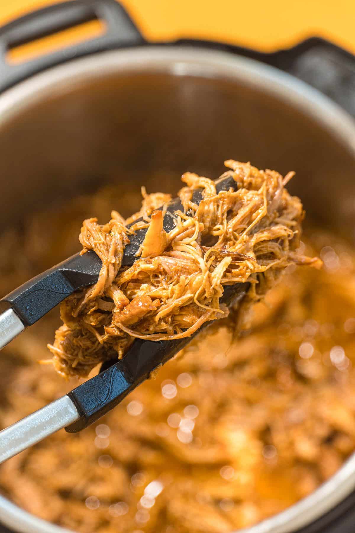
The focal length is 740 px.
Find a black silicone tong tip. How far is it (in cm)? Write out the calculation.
Location: (131, 371)
Edges: (65, 428), (247, 283)
Size in the image = sqrt((247 - 65)^2 + (428 - 283)^2) = 233 px
Actual size: about 8.8 cm
Distance = focal length * actual size / size in the image = 740 * 8.8 / 233 = 27.9 cm
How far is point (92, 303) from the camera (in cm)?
28.9
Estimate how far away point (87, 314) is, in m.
0.29
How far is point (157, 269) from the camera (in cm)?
28.7
